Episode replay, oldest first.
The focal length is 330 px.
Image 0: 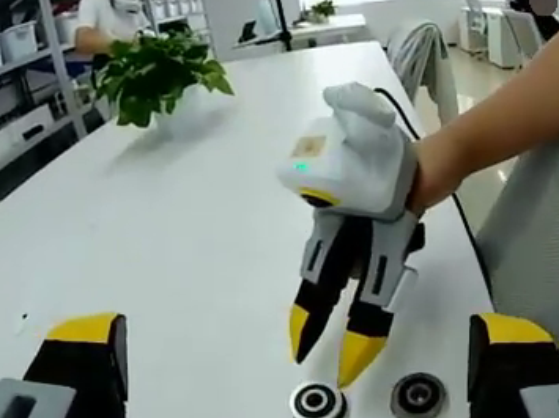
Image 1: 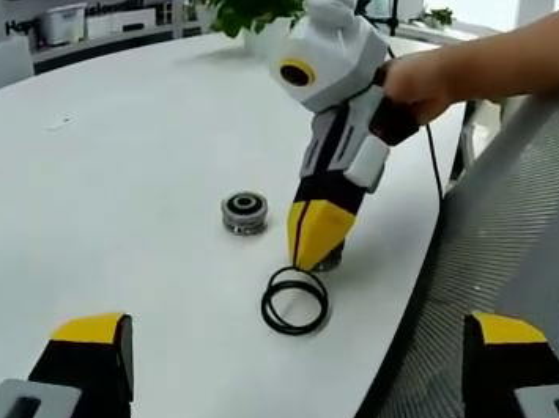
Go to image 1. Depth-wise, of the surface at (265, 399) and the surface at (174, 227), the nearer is the surface at (265, 399).
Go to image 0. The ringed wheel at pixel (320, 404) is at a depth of 22.1 centimetres.
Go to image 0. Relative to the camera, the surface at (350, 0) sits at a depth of 441.4 centimetres.
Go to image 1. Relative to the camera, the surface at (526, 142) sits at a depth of 24.8 centimetres.
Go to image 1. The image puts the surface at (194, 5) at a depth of 231.1 centimetres.
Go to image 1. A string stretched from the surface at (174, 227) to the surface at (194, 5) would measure 268.8 centimetres.
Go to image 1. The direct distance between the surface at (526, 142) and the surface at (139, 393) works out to 37.1 centimetres.
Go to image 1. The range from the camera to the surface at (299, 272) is 25.6 centimetres.
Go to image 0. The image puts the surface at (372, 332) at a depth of 20.7 centimetres.
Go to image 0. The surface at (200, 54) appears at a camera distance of 76.8 centimetres.
